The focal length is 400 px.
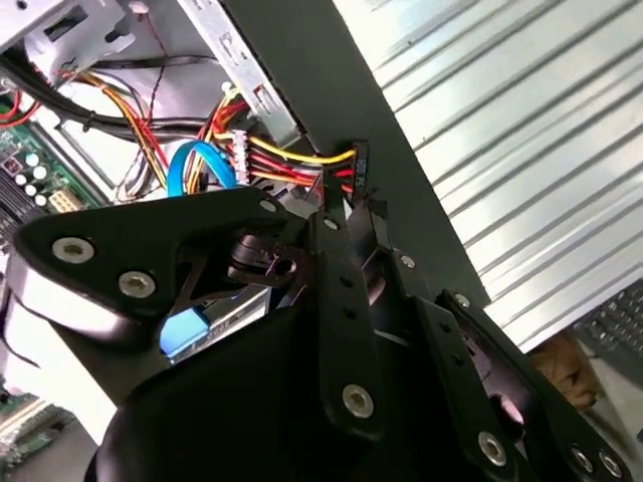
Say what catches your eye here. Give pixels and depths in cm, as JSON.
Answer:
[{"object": "black power connector", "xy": [358, 166], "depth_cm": 17.0}]

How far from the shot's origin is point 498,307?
444mm

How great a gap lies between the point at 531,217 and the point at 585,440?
0.374 m

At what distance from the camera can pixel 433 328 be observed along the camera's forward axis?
91 mm

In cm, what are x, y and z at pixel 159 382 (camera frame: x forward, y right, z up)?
(6.1, -2.5, -2.2)

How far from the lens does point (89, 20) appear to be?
0.231m

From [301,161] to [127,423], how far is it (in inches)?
5.08

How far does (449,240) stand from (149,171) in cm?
22.0

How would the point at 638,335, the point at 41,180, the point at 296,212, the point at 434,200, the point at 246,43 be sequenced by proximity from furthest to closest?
the point at 638,335 > the point at 41,180 > the point at 434,200 > the point at 246,43 > the point at 296,212

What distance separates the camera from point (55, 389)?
0.230ft

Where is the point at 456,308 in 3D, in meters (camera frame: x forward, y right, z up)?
(0.116, 0.040, -0.020)

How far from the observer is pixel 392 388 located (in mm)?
79

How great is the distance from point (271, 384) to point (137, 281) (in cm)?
3.0

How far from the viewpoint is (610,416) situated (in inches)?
31.19

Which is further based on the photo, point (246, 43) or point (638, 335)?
point (638, 335)

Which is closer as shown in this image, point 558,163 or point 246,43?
point 246,43

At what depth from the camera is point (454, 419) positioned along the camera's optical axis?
0.069 meters

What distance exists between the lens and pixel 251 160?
0.535 feet
